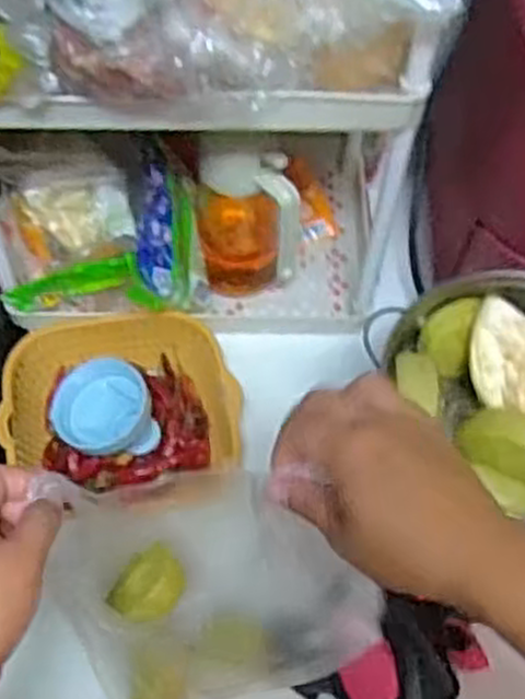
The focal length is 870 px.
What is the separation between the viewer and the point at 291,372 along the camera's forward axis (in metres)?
0.894

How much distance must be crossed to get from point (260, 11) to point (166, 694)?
43.7cm

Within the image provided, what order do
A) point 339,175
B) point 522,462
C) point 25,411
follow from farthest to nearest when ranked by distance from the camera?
point 339,175
point 25,411
point 522,462

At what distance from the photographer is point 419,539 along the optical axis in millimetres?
380

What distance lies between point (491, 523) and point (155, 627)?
27.8 cm

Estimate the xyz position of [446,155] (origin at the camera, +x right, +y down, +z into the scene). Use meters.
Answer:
(0.159, -0.166, 0.786)

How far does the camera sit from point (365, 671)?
0.616 metres

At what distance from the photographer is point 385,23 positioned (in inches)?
21.05

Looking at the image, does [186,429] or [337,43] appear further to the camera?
[186,429]

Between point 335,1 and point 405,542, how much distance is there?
32.6 centimetres

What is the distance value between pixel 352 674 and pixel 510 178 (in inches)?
14.57

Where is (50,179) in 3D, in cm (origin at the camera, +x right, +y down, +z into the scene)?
(-18.3, -14.5, 75.7)

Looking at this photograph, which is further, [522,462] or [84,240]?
[84,240]

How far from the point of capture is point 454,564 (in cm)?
37.3

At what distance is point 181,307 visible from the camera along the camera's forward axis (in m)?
0.746

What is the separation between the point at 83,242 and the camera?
75.9 centimetres

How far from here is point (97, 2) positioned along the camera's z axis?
51.1 cm

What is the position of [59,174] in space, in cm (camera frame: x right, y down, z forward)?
(-17.6, -15.0, 75.9)

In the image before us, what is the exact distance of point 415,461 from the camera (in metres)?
0.393

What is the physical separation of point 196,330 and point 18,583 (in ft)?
1.181

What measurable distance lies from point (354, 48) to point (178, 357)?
31.4 cm

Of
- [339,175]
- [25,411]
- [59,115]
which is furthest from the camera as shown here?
[339,175]

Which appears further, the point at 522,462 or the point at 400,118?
the point at 400,118
